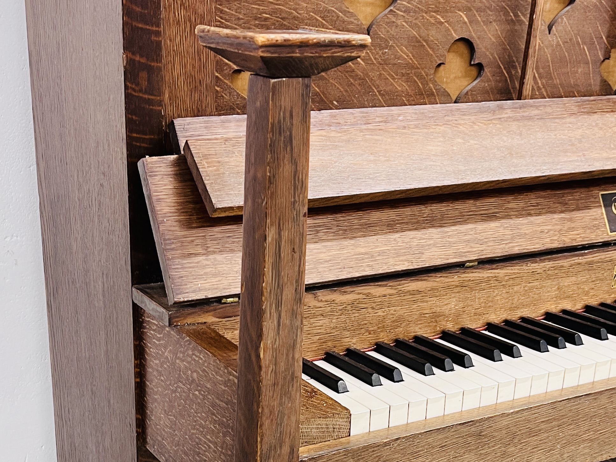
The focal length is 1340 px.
1. How much distance separates the camera from the wooden panel at (86,273) (m)? Answer in a sentence.
The wooden panel at (86,273) lies at roughly 1.73 m from the camera.
2. Longest side of the white piano key at (382,398) — how long (m)? Answer in a sentence.
The estimate for the length of the white piano key at (382,398) is 0.13 m.
3. Estimate the distance between the camera and the white piano key at (382,398). Report lengths in m. Answer in a sentence.
The depth of the white piano key at (382,398) is 1.47 m.
